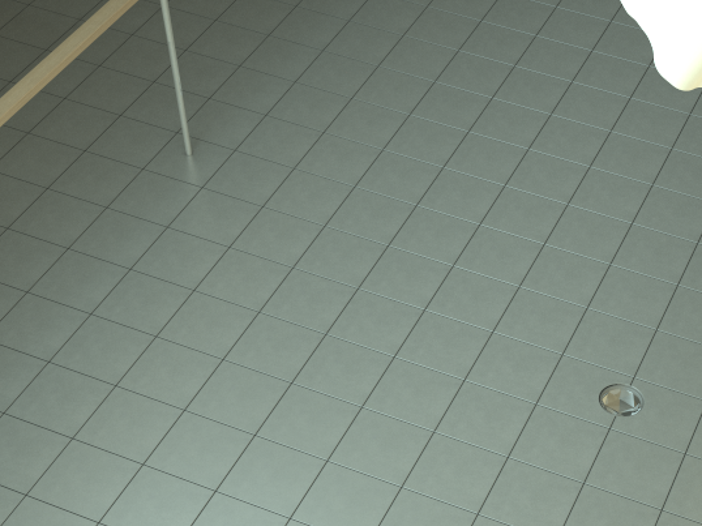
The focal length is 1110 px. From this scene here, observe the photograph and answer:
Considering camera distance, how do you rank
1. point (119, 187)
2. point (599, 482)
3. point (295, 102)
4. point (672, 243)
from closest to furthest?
point (599, 482)
point (672, 243)
point (119, 187)
point (295, 102)

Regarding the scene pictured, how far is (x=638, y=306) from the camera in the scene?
5.13 m

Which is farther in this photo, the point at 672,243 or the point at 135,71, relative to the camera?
the point at 135,71

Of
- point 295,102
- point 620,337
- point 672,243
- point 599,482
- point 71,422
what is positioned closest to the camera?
point 599,482

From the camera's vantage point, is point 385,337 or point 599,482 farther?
point 385,337

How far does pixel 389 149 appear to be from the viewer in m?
6.03

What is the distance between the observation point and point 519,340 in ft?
16.3

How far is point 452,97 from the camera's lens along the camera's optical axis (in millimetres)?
6373

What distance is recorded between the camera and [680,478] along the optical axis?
14.2 feet

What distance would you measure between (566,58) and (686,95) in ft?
2.25

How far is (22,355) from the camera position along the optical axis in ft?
16.2

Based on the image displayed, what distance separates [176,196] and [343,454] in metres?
1.80

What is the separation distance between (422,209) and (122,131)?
5.17 ft

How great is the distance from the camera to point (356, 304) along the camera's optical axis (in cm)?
515

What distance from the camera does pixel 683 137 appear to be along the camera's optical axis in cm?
610

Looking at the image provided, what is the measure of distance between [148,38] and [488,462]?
3407mm

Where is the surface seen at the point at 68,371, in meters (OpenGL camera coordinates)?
(-1.18, -0.44, -4.86)

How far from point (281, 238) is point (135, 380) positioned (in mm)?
1074

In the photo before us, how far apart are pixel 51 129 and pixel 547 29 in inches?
107

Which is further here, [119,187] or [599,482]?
[119,187]

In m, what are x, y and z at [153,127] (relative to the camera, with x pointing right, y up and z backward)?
(-0.97, 0.61, -6.18)

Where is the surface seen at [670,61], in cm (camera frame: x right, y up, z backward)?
(14, 8, -52)

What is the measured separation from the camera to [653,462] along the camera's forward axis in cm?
440
